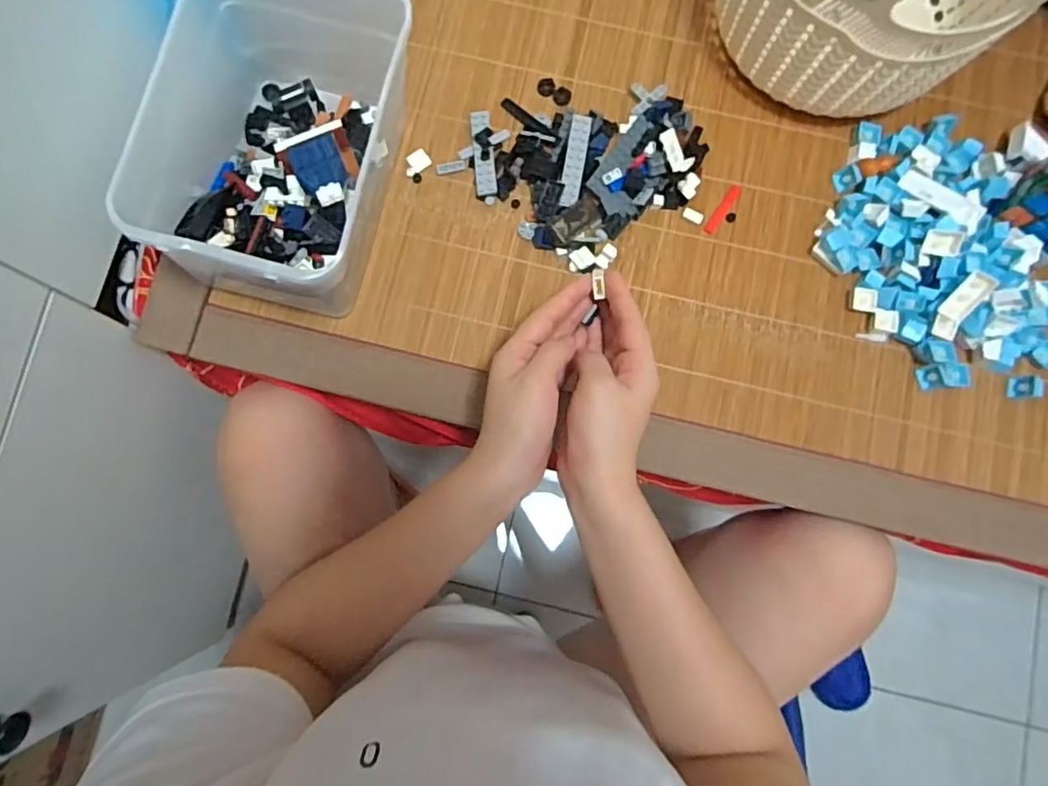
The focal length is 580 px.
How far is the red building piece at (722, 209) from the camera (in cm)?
47.7
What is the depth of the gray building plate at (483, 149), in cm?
48.0
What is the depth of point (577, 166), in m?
0.471
